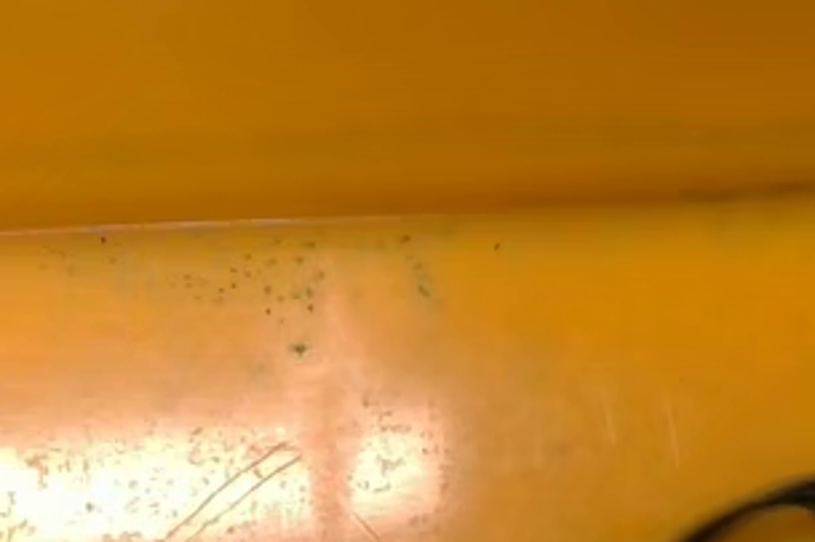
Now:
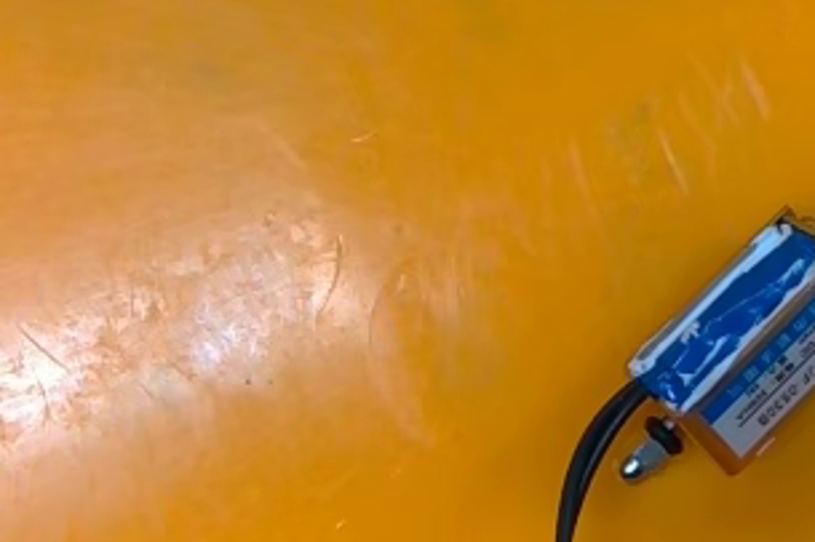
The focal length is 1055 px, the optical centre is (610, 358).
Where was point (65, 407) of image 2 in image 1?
out of view
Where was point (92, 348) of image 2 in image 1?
out of view
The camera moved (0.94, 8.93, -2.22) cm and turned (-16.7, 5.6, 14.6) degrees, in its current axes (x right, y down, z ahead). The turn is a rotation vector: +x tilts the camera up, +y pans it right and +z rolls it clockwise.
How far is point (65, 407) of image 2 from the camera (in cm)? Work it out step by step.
Match in image 1: out of view, so can't triangulate
Depth ≈ 13.3 cm
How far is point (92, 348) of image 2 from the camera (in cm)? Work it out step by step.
Match in image 1: out of view, so can't triangulate
Depth ≈ 13.3 cm
